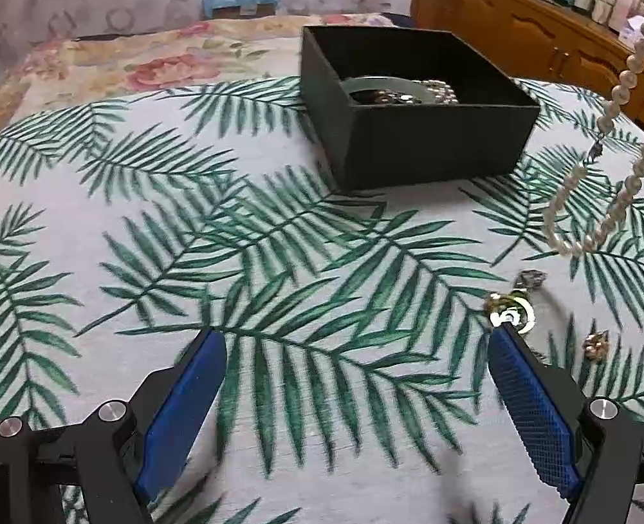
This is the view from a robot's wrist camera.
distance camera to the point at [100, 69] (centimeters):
94.5
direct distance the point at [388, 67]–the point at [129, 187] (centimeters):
21.5
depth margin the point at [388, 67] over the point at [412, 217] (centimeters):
7.1
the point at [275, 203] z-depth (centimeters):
21.6
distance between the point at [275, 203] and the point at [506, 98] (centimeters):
17.2
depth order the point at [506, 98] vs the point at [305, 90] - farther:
point at [305, 90]
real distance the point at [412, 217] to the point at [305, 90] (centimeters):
12.9
